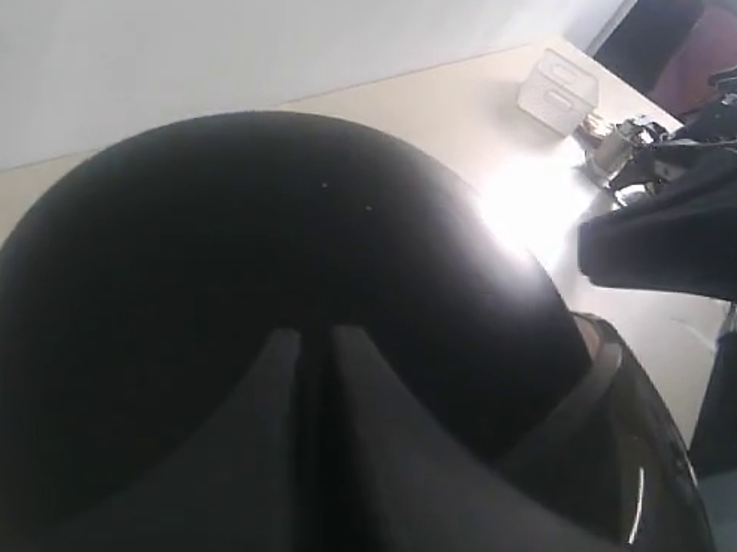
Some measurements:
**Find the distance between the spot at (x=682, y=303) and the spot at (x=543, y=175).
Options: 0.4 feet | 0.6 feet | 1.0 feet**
1.0 feet

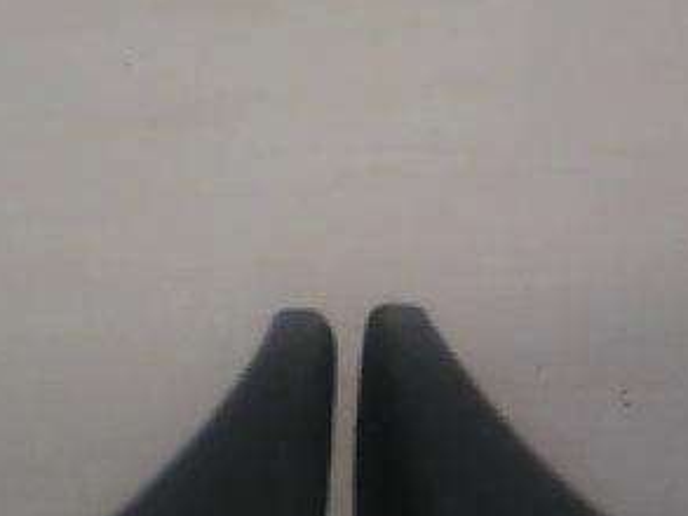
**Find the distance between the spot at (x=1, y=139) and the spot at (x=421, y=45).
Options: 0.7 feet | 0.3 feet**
0.7 feet

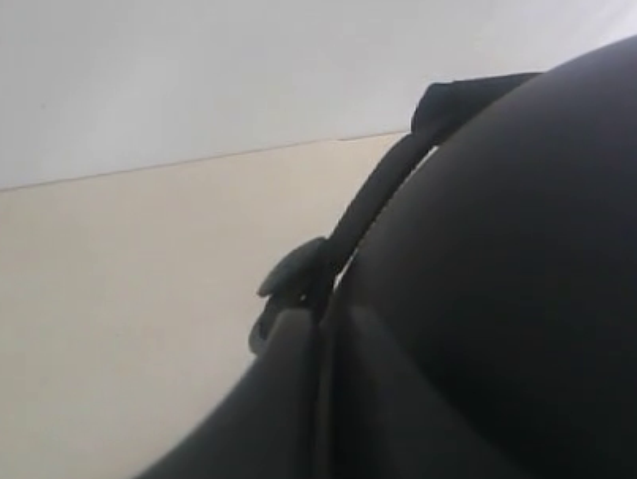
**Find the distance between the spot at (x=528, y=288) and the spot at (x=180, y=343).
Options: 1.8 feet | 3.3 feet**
1.8 feet

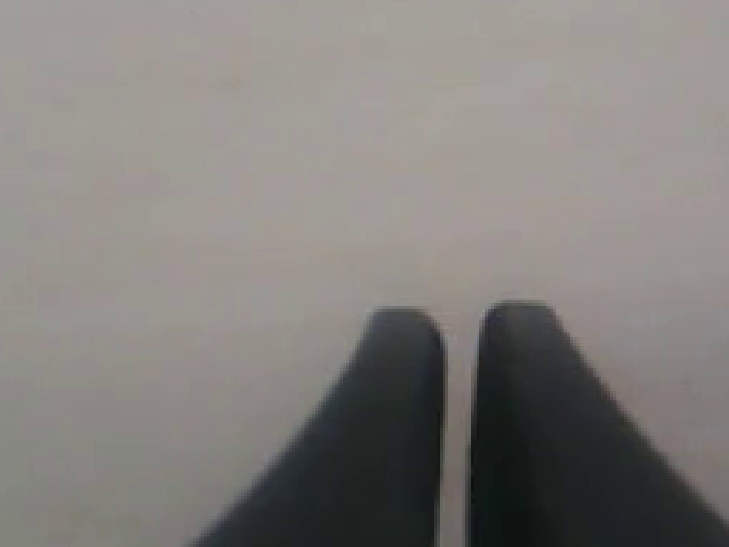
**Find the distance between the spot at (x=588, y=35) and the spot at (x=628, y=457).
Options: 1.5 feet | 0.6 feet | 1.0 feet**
1.5 feet

